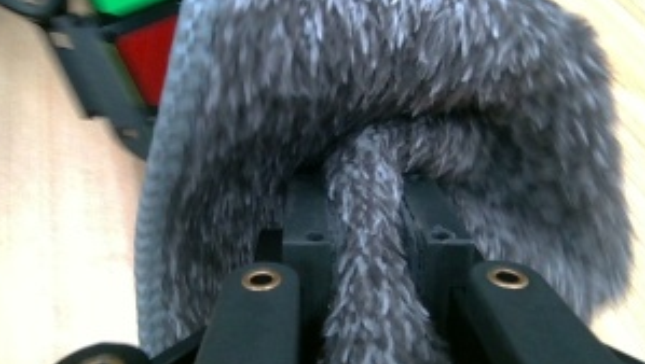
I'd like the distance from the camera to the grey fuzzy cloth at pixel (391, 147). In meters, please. 0.091 meters.
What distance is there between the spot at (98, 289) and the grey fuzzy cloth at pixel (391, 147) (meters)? 0.130 meters.
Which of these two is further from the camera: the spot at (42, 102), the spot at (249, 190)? The spot at (42, 102).
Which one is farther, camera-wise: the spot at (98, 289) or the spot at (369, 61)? The spot at (98, 289).
